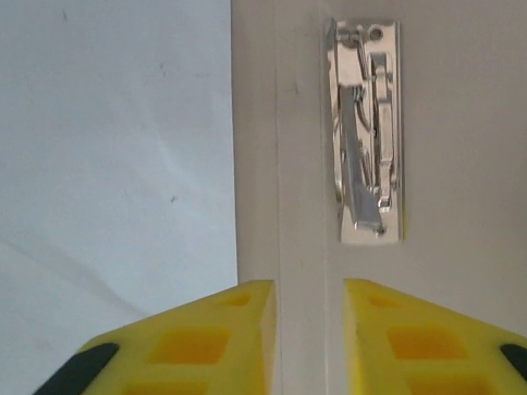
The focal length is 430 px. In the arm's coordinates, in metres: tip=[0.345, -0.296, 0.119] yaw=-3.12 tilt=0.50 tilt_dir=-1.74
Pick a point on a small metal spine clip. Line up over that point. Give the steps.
Small metal spine clip: pixel (368, 131)
Spot straight below the gripper: (286, 230)
Gap right in the image ≈ 0.037 m
Gap up in the image ≈ 0.044 m
Image right, in the arm's axes = (cos(yaw), sin(yaw)) = (cos(-3.12), sin(-3.12)) = (-1.000, -0.022)
Image up, in the arm's axes = (-sin(yaw), cos(yaw)) = (0.022, -1.000)
Move = gap right × image right + gap up × image up = 0.037 × (-1.000, -0.022) + 0.044 × (0.022, -1.000) = (-0.036, -0.045) m
New position = tip + move = (0.345, -0.296) + (-0.036, -0.045) = (0.309, -0.341) m
Length of the move = √((-0.036)² + (-0.045)²) = 0.058 m
Lined up before moving (within 0.02 m)? 0.058 ≥ 0.02, so no
